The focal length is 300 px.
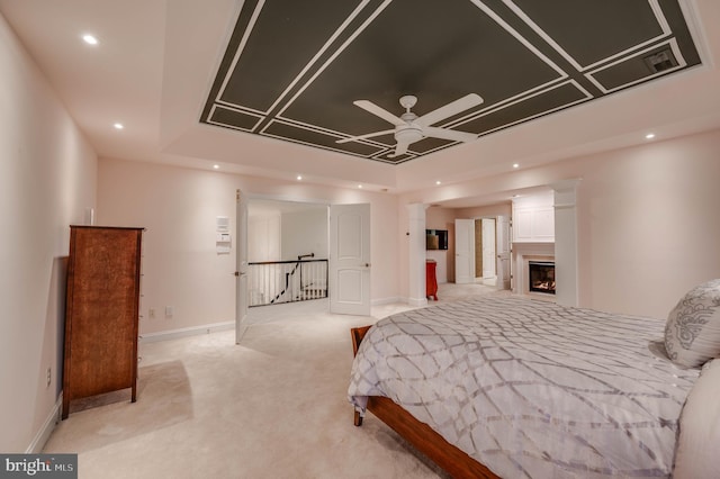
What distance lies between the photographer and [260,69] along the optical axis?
2518mm

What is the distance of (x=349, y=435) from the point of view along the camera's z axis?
2041mm

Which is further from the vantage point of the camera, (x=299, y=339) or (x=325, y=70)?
(x=299, y=339)

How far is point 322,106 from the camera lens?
3.20 meters

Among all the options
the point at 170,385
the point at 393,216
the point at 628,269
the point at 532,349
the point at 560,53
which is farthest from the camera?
the point at 393,216

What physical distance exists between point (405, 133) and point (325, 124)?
50.3 inches

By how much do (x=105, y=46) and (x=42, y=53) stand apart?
391 mm

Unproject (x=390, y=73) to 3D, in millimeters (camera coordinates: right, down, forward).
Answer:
(263, -1411, 2586)

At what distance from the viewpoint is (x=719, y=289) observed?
1.40m

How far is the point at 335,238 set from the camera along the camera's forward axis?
5.79 m

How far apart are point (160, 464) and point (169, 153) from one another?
328 centimetres

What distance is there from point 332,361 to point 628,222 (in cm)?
388

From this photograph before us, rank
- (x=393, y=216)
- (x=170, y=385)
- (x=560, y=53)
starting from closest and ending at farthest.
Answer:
(x=560, y=53) → (x=170, y=385) → (x=393, y=216)

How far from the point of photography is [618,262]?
375 centimetres

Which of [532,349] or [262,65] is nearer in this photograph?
[532,349]

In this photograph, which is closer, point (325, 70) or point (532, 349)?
point (532, 349)

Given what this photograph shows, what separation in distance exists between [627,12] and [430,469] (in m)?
3.05

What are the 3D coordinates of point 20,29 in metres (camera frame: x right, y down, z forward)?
(-1.81, -1.12, 1.62)

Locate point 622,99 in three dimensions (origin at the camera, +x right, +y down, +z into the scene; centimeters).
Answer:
(264, -141, 306)

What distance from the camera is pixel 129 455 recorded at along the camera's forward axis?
1882 millimetres

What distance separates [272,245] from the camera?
9.35m

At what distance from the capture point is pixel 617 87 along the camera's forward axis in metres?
2.89

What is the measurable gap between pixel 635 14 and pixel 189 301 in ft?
17.5
